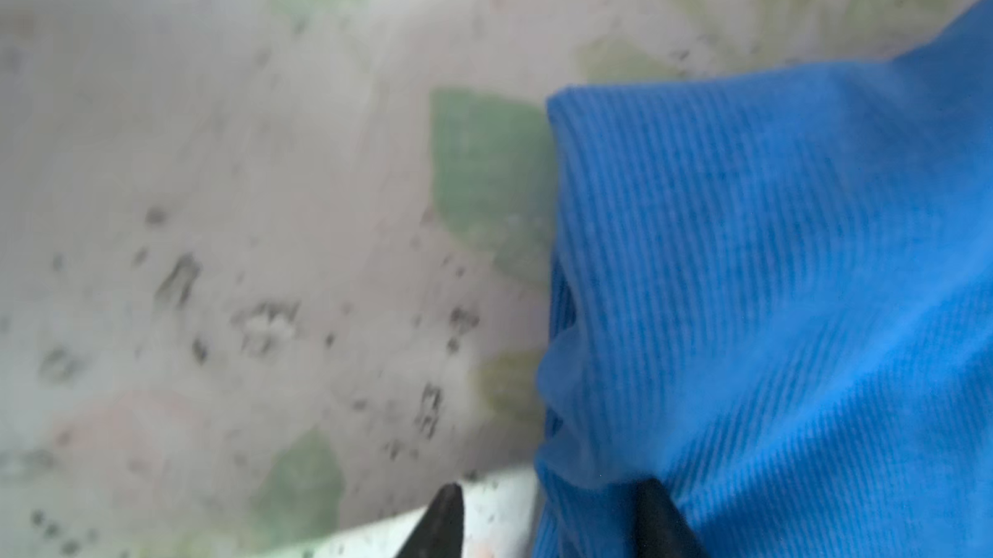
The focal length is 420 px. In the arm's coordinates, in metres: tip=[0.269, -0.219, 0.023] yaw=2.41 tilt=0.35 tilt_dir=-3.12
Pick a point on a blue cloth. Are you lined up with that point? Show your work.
Blue cloth: at (945, 467)
Spot straight below the gripper: (535, 472)
Gap right in the picture ≈ 0.086 m
Gap up in the picture ≈ 0.010 m
Picture right, in the arm's axes = (cos(yaw), sin(yaw)) = (cos(2.41), sin(2.41)) = (-0.744, 0.668)
Picture up, in the arm's axes = (-sin(yaw), cos(yaw)) = (-0.668, -0.744)
Move = gap right * picture right + gap up * picture up = 0.086 * (-0.744, 0.668) + 0.010 * (-0.668, -0.744) = (-0.071, 0.050) m
Target = tip + move = (0.269, -0.219) + (-0.071, 0.050) = (0.198, -0.169) m
Length of the move = sqrt((-0.071)^2 + 0.050^2) = 0.087 m
Lined up (within 0.02 m)? 0.087 >= 0.02, so no
